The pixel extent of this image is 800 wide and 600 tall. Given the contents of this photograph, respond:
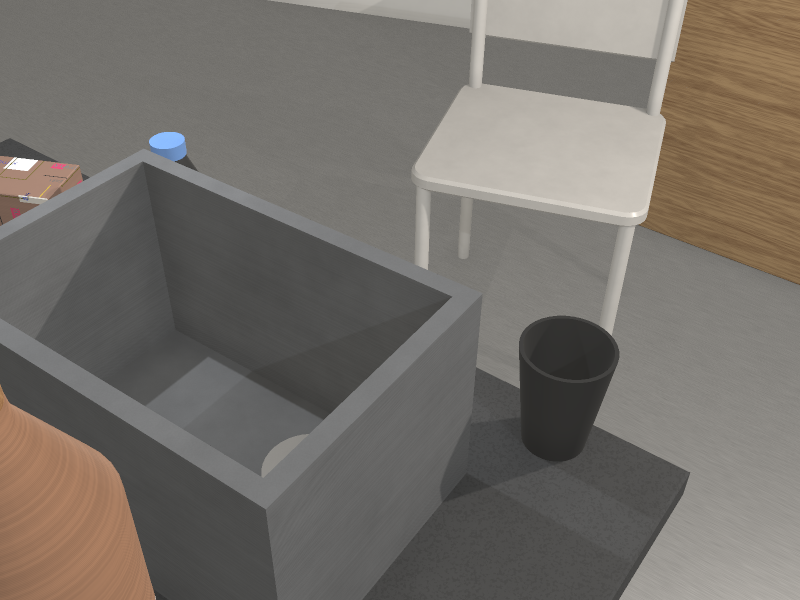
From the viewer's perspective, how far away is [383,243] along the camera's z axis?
7.470 ft

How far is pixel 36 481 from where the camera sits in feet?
1.023

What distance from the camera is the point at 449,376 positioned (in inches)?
21.97

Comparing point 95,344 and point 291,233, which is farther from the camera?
point 95,344

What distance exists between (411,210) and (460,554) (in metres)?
1.836

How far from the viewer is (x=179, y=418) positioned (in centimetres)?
69.4

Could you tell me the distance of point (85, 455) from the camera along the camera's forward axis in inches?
13.52

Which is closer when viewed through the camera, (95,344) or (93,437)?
(93,437)

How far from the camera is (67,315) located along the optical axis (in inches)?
26.13

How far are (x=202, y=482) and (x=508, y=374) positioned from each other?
150.2 centimetres

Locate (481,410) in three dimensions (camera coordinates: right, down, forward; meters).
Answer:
(0.064, 0.087, 0.709)

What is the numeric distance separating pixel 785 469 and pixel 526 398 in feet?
4.216

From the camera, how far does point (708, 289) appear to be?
7.046 feet

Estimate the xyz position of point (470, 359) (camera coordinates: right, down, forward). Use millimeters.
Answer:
(45, 38, 577)

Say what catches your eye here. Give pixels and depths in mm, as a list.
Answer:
- cup [560, 401]: 618 mm

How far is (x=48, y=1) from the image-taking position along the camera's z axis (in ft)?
11.458

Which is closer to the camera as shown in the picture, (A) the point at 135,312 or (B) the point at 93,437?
(B) the point at 93,437

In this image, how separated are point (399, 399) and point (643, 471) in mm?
249
